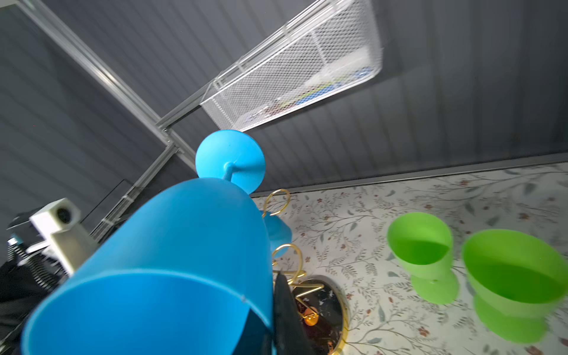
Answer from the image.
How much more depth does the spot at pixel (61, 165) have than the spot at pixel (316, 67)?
~22.3 cm
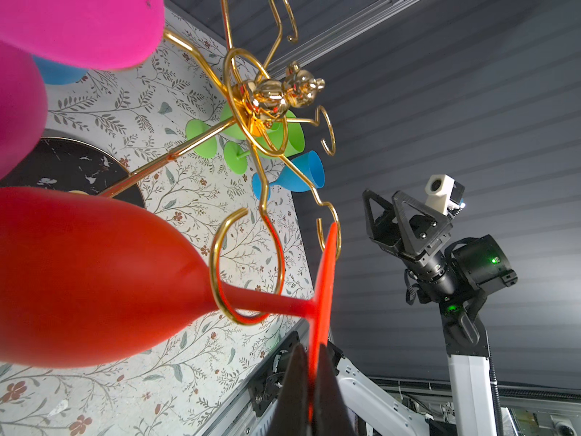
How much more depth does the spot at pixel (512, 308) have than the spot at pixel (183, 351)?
~18.4 cm
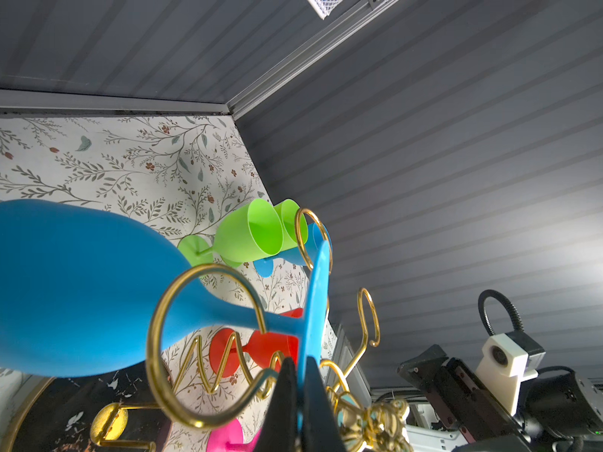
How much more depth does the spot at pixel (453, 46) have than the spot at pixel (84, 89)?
~15.8 cm
